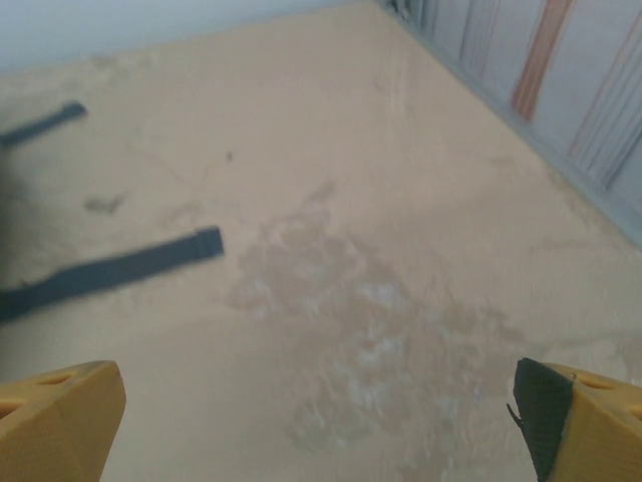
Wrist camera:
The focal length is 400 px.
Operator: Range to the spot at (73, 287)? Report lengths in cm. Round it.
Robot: About 24 centimetres.
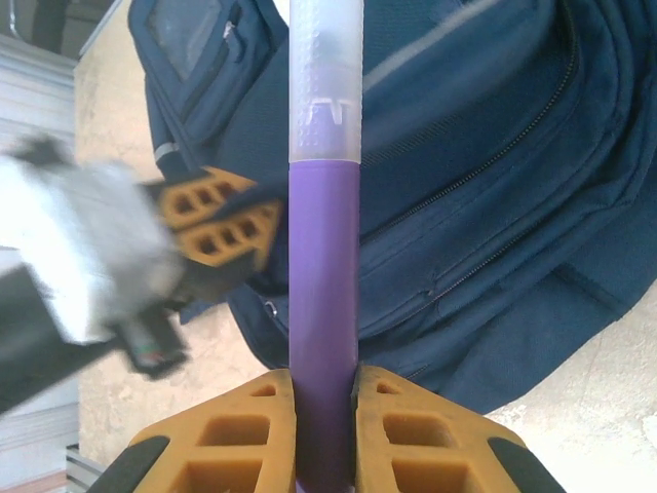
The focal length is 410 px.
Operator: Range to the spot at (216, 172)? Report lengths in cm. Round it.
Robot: About 21 centimetres.
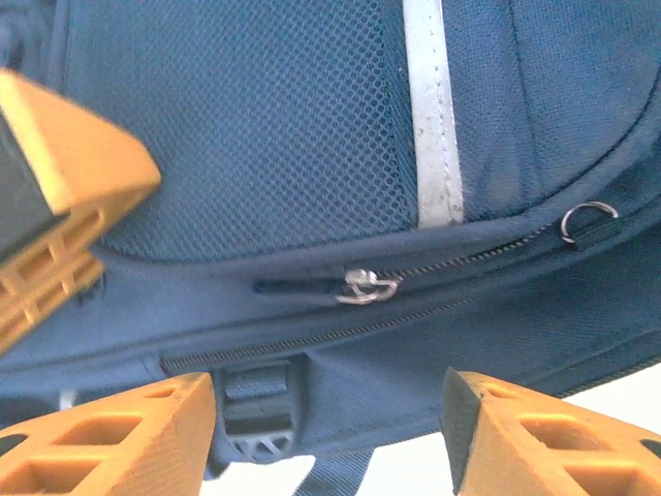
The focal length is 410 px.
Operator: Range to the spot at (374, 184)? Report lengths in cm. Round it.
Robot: About 10 centimetres.
